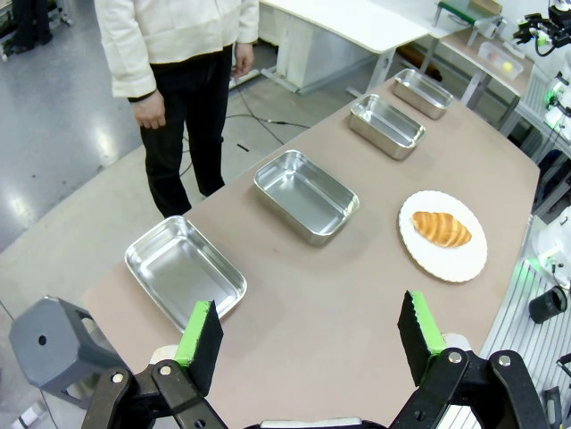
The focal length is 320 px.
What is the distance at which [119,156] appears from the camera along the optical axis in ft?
5.785

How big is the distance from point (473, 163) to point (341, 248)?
519 millimetres

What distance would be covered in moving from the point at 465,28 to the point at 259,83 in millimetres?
1552

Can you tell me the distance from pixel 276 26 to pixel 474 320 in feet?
8.122

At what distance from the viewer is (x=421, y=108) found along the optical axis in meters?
0.873

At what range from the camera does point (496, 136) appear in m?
0.904

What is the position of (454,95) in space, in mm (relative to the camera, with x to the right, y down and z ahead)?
(1588, -1163, 2600)

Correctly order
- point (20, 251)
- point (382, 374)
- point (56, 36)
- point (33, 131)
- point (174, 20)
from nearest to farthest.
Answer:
1. point (382, 374)
2. point (174, 20)
3. point (20, 251)
4. point (33, 131)
5. point (56, 36)

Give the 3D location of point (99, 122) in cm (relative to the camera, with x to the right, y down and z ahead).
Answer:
(-126.9, -65.7, 189.2)

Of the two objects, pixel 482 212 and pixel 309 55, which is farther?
pixel 309 55

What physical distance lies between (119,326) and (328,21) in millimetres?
1324

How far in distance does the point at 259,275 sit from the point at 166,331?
18.1 centimetres

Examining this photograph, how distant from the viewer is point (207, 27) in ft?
2.386

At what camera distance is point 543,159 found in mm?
1979

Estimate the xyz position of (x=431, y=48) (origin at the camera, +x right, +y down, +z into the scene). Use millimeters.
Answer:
(1252, -1460, 2314)

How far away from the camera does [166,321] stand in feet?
1.559

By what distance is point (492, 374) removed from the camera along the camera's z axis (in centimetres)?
8.0

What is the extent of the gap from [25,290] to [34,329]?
0.713 meters

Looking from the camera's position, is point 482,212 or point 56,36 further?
point 56,36

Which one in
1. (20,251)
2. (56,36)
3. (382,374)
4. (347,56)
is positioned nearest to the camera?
(382,374)

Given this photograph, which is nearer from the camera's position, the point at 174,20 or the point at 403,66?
the point at 174,20

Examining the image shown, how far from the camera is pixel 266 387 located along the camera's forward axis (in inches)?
17.51

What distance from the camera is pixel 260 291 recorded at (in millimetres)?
530
